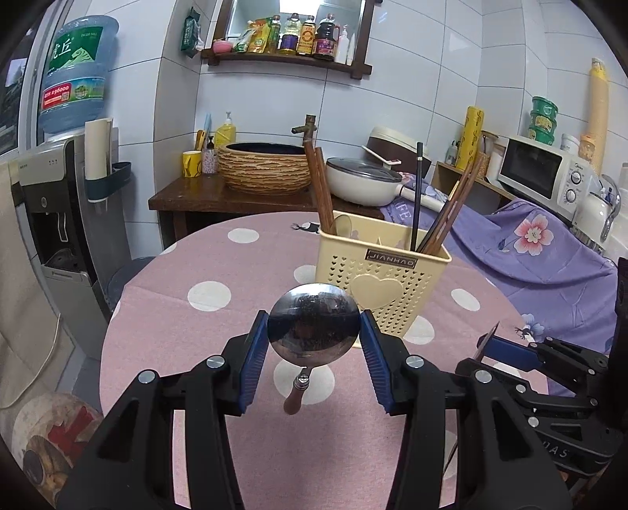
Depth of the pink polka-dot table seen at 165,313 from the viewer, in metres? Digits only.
0.295
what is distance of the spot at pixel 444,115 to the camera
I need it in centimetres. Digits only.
104.1
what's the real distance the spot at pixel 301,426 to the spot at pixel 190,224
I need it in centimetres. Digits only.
74.0
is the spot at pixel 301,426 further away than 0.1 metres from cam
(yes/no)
Yes
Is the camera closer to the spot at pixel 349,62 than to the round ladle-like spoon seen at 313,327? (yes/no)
No
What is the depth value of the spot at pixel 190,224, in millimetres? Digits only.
750
